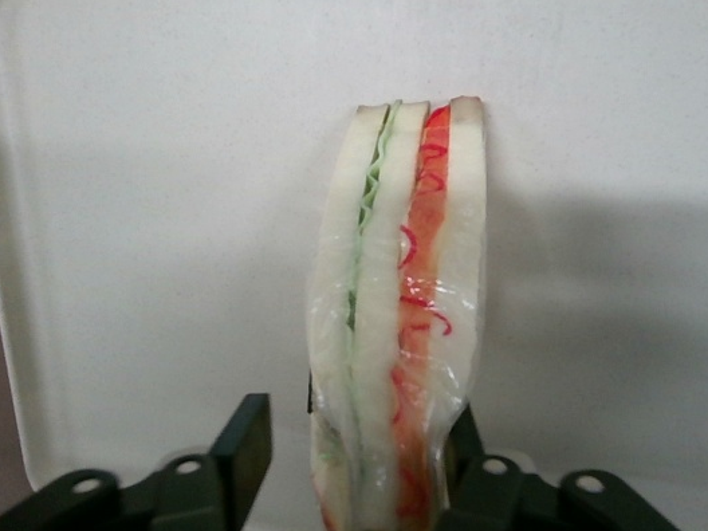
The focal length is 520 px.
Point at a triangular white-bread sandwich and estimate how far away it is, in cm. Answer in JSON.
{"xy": [396, 280], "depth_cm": 13.9}
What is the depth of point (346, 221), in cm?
15.0
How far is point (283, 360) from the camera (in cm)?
23.0
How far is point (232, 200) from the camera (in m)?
0.213
